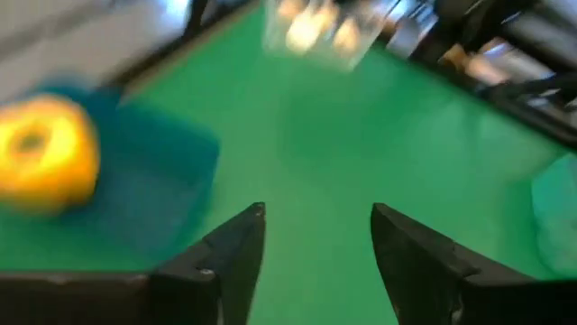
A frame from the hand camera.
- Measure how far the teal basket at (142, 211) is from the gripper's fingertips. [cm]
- 25.3 centimeters.
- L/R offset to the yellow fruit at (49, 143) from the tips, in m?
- Left 0.213 meters.
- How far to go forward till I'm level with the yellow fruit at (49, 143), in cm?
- 13.6 centimeters.
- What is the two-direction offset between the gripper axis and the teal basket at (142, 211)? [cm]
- Left 16.4 centimeters; down 9.2 centimeters.
